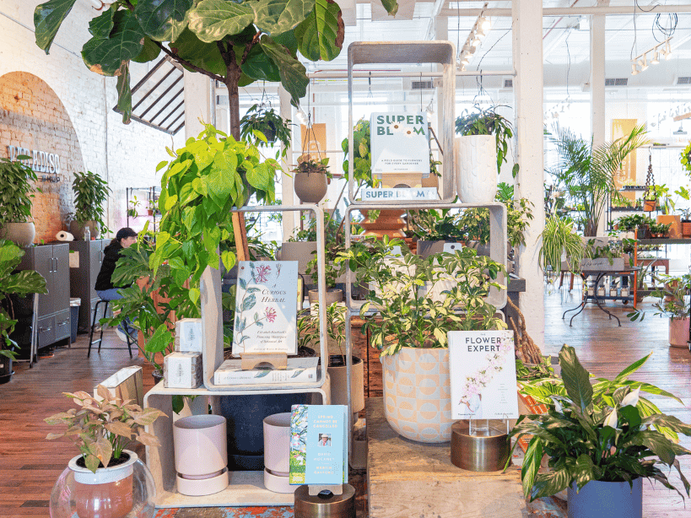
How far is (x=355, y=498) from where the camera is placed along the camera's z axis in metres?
1.76

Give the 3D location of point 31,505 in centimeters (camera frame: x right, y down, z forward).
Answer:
(-149, 118, 313)

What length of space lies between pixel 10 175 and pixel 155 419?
17.6 ft

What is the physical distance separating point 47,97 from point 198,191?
6.95 meters

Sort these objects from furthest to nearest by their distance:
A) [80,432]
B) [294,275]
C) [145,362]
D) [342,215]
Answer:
1. [342,215]
2. [145,362]
3. [294,275]
4. [80,432]

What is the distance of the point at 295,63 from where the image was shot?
1806 millimetres

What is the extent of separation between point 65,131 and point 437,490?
7.80m

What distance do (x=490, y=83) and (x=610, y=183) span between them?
7468 mm

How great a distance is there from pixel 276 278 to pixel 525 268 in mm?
3541

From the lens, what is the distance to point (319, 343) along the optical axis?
213cm

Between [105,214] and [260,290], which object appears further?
[105,214]

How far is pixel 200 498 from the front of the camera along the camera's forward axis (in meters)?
1.76

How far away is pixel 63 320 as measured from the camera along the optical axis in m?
7.18

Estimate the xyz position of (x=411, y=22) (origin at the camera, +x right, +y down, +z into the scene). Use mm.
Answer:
(1277, -4568, 12447)

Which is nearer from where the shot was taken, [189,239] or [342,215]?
[189,239]

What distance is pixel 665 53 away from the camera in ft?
30.1

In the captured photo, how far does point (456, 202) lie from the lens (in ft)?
6.07

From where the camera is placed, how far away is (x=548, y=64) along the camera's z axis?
14974 millimetres

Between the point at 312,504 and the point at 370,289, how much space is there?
706 millimetres

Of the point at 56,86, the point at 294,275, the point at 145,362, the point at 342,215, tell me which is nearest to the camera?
the point at 294,275

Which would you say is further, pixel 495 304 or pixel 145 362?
pixel 145 362

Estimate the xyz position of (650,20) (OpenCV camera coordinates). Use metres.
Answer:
(5.66, -4.43, 11.80)

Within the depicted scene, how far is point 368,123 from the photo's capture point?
7.20ft
